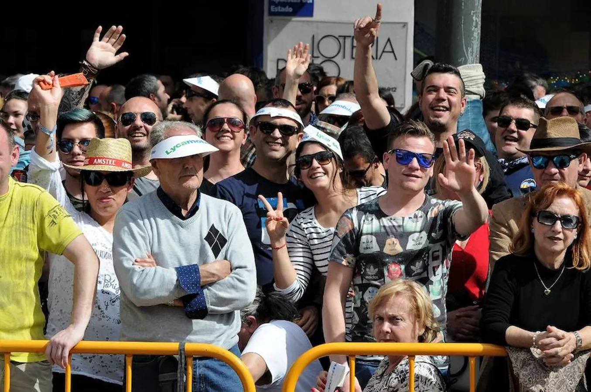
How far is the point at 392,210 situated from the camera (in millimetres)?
10133

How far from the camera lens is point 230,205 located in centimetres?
1038

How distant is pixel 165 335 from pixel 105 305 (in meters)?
0.91

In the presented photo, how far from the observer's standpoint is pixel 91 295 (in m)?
9.43

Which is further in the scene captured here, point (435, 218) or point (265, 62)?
point (265, 62)

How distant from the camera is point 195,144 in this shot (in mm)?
10250

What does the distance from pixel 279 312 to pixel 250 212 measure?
1.07 metres

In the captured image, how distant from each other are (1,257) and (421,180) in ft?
7.14

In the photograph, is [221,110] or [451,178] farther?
[221,110]

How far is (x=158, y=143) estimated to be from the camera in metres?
11.1

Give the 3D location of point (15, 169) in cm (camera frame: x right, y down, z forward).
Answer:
(-188, -18, 1322)

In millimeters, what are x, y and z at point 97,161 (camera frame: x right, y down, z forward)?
(-1104, -193, 10953)

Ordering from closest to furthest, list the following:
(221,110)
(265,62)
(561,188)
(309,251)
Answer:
1. (561,188)
2. (309,251)
3. (221,110)
4. (265,62)

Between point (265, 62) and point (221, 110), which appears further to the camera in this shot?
point (265, 62)

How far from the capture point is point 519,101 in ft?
46.2

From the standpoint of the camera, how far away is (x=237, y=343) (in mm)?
10711

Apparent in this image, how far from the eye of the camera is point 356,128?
12.8 m

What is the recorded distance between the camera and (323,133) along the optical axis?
39.3 ft

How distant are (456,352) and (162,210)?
6.05 ft

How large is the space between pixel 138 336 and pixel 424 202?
1.68m

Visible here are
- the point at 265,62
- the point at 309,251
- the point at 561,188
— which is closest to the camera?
the point at 561,188

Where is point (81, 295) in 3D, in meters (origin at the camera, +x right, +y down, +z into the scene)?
(-1.02, 0.48, 9.35)

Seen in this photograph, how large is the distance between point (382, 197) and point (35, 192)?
72.4 inches
